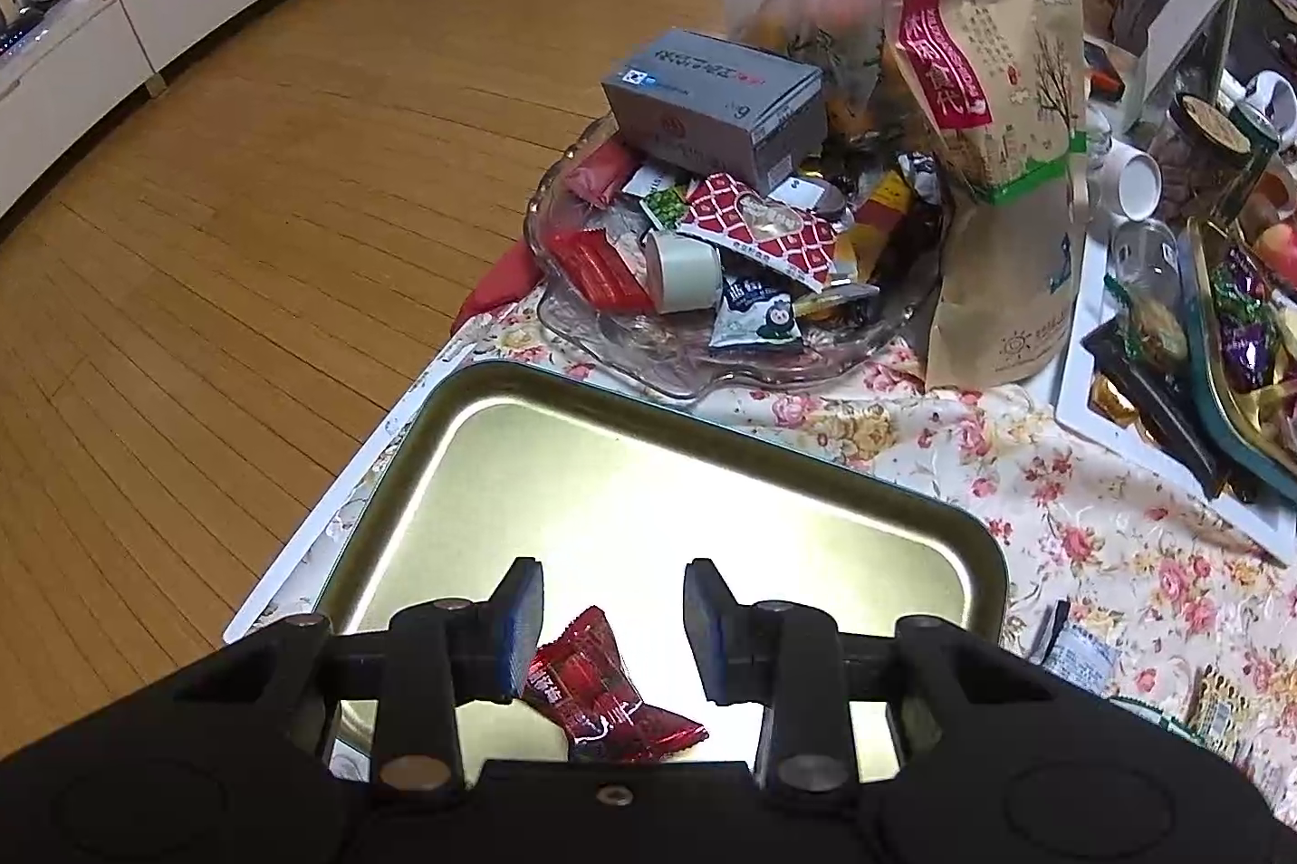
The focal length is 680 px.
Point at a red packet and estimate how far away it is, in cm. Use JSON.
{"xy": [789, 241], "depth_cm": 34.2}
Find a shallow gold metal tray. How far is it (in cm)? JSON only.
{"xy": [517, 461], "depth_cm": 33.6}
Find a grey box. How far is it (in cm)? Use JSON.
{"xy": [703, 106], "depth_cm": 34.4}
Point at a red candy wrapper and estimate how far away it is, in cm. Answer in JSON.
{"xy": [577, 682], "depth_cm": 25.8}
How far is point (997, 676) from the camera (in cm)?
7.4
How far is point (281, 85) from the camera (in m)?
1.111
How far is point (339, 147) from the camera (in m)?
0.970
